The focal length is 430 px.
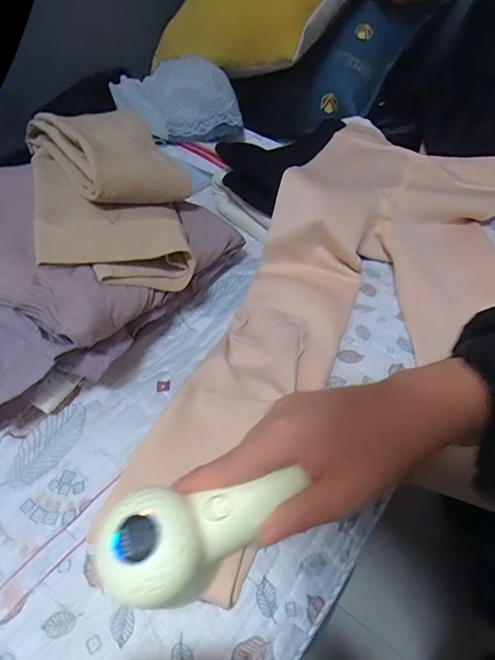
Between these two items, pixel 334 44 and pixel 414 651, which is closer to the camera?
pixel 414 651

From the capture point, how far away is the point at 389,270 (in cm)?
49.1

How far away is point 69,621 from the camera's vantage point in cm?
26.0

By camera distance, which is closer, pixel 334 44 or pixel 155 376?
pixel 155 376

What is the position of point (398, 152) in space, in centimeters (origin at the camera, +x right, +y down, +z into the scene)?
(21.0, -24.6, 59.5)

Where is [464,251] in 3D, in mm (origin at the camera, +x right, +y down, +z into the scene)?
(250, -91, 494)

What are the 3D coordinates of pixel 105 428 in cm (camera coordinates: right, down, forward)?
(-12.0, 8.4, 36.4)

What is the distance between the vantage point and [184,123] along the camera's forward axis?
67.7 centimetres

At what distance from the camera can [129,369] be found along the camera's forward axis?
0.414 m

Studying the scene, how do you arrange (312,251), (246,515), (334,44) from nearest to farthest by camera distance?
1. (246,515)
2. (312,251)
3. (334,44)

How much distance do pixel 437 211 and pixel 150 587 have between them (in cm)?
50.5

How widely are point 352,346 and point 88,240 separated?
0.266 meters

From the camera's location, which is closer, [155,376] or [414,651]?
[155,376]

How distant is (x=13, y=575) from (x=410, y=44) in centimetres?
91.8

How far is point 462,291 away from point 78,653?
0.456 meters

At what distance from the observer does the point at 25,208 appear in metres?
0.395

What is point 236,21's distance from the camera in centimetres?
90.2

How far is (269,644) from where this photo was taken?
0.259 metres

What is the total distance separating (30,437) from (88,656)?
18.0 cm

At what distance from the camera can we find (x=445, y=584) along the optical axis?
0.620 m

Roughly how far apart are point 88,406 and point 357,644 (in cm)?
51.1

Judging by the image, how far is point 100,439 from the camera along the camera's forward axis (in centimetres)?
35.6

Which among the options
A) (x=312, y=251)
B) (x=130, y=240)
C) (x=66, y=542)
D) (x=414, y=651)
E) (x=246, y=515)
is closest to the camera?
(x=246, y=515)
